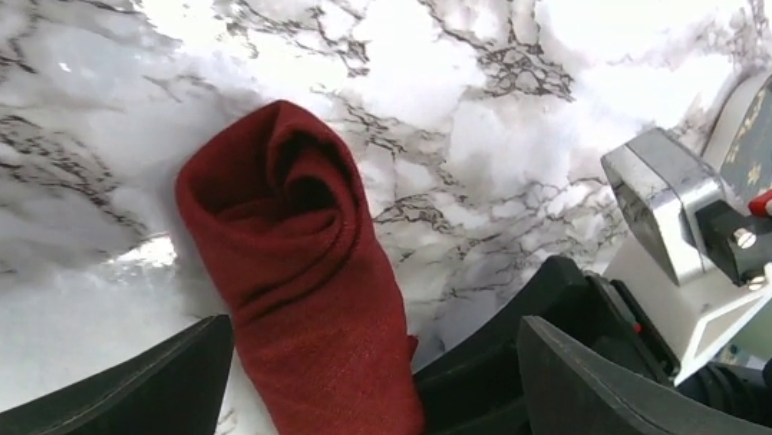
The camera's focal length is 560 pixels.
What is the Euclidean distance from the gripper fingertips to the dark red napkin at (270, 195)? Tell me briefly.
Straight-line range from the fingertips to the dark red napkin at (270, 195): 57mm.
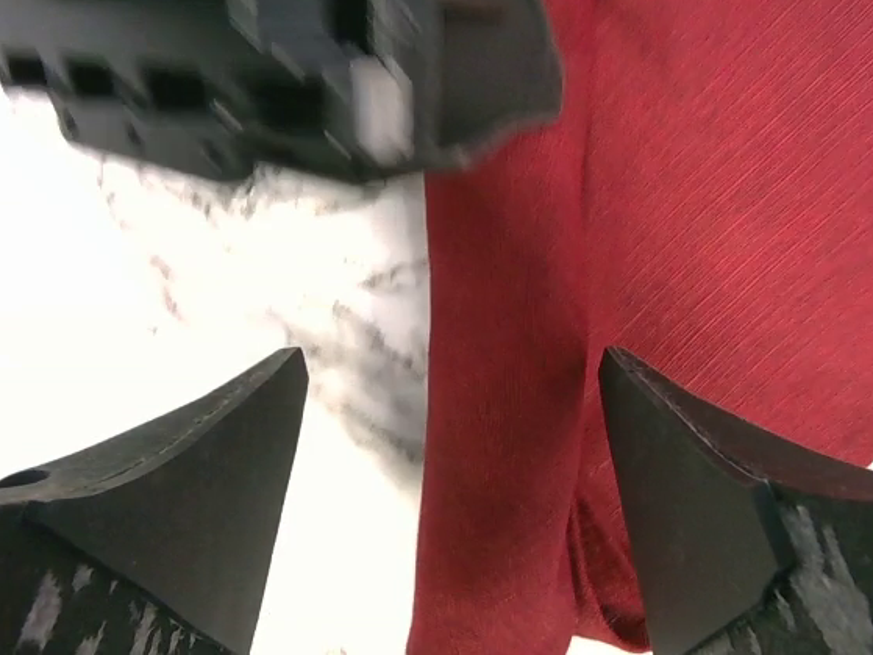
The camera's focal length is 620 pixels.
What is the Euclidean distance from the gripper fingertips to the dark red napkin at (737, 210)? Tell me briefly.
Straight-line range from the fingertips to the dark red napkin at (737, 210): 95mm.
